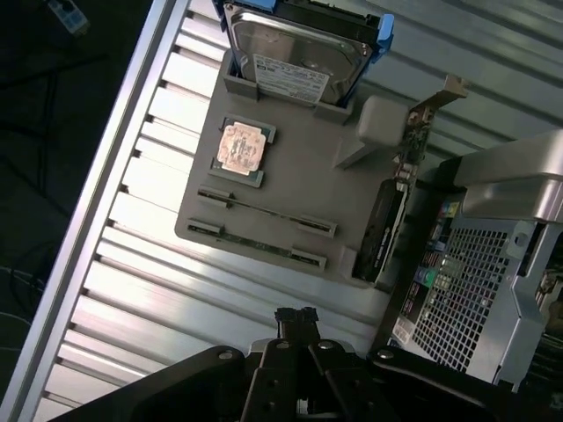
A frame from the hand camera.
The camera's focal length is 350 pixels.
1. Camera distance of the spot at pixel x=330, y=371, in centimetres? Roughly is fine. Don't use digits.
nine centimetres
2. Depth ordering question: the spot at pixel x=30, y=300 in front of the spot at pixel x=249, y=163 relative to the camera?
no
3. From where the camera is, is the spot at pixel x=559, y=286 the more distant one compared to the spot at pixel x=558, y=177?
yes
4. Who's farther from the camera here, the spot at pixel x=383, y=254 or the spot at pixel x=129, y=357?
the spot at pixel x=129, y=357
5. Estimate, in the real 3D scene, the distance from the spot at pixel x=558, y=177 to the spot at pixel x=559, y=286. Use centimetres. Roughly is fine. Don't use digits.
twenty-one centimetres
